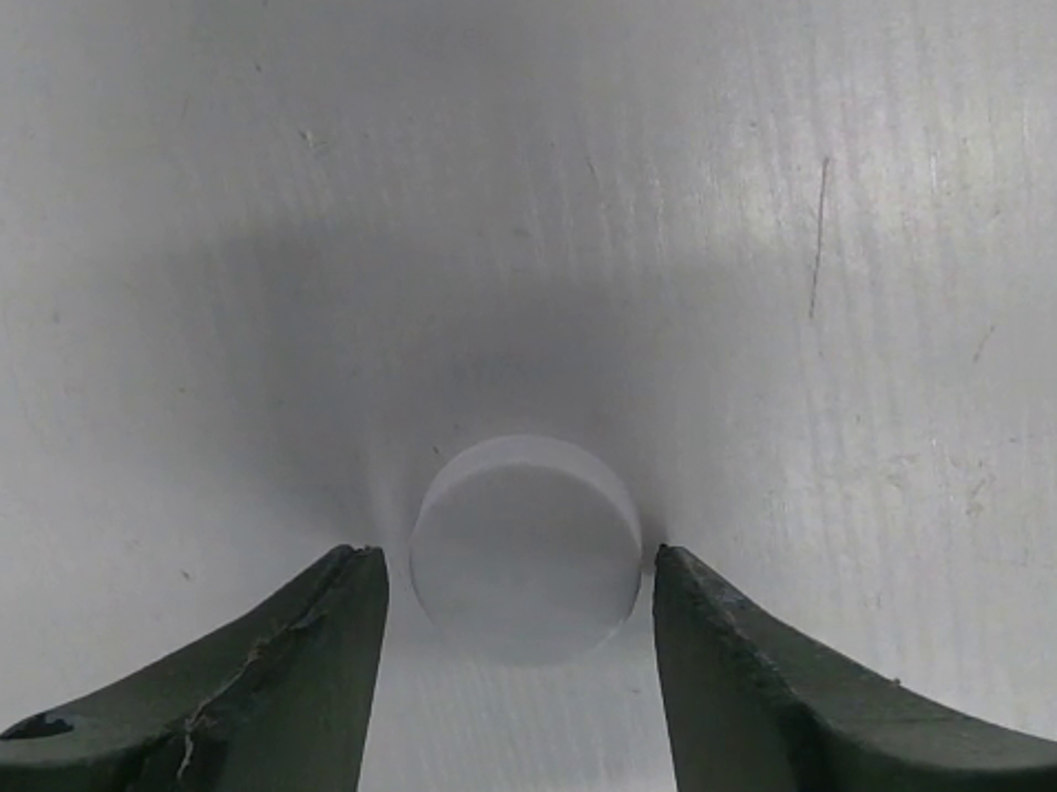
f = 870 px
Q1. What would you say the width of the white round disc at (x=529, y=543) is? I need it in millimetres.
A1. 38 millimetres.

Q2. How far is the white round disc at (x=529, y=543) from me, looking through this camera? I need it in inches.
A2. 5.6 inches.

